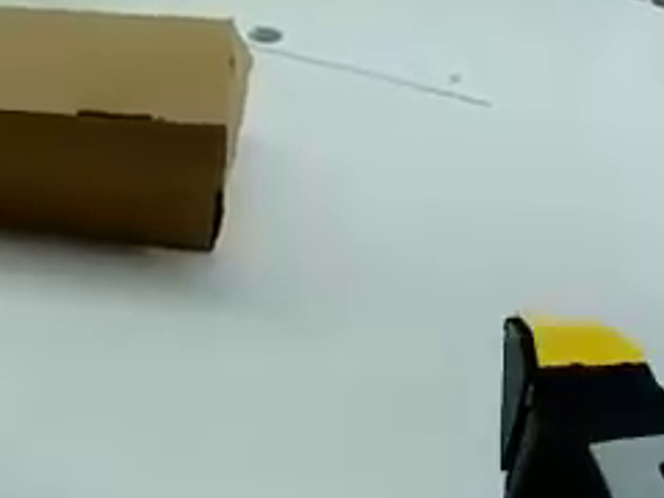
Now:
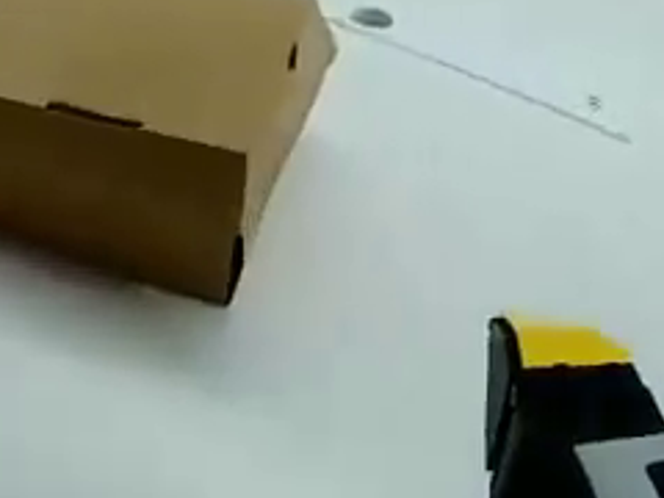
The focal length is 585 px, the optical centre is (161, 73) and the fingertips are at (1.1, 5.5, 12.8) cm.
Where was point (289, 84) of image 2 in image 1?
[232, 84]
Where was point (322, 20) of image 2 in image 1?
[240, 38]
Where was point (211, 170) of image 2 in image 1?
[200, 144]
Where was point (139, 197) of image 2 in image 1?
[145, 176]
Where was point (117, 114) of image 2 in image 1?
[131, 112]
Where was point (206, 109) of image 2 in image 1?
[180, 104]
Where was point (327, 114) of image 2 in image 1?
[254, 108]
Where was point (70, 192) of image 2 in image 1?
[87, 182]
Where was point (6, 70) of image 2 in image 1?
[8, 93]
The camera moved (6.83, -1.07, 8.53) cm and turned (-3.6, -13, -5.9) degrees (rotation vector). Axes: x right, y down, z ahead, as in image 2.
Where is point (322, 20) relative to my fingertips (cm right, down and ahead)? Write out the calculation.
Same point in image 1: (240, 38)
Lens distortion: small
Corrected for the turn = (240, 38) rotated by (3.6, 13, 5.9) degrees = (388, 14)
Shift in x = 388 - 322 = 66 px
Pixels from centre = 388 - 161 = 227 px
Depth = (focal length · move right - pixels from centre · move ahead) / shift = (585 · 6.83 - 227 · 8.53) / 66 = (3995.55 - 1936.31) / 66 = 2059.24 / 66 = 31.2 cm
Right of the camera ≈ 8.9 cm
Down from the camera ≈ -2.9 cm
From the fingertips = (right, down, depth) - fingertips = (8.9, -2.9, 31.2) - (1.1, 5.5, 12.8) = (7.8, -8.4, 18.4) cm
Would closing now pinch that exact spot? no
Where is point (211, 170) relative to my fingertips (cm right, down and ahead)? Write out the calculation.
Same point in image 1: (200, 144)
Lens distortion: small
Corrected for the turn = (200, 144) rotated by (3.6, 13, 5.9) degrees = (331, 120)
Shift in x = 331 - 211 = 120 px
Pixels from centre = 331 - 161 = 170 px
Depth = (focal length · move right - pixels from centre · move ahead) / shift = (585 · 6.83 - 170 · 8.53) / 120 = (3995.55 - 1450.1) / 120 = 2545.45 / 120 = 21.2 cm
Right of the camera = (x - centre x) · depth / focal length = (211 - 161) · 21.2 / 585 = 1.8 cm
Down from the camera = (y - centre y) · depth / focal length = (170 - 73) · 21.2 / 585 = 3.5 cm
From the fingertips = (right, down, depth) - fingertips = (1.8, 3.5, 21.2) - (1.1, 5.5, 12.8) = (0.7, -2.0, 8.4) cm
Would closing now pinch that exact spot? no
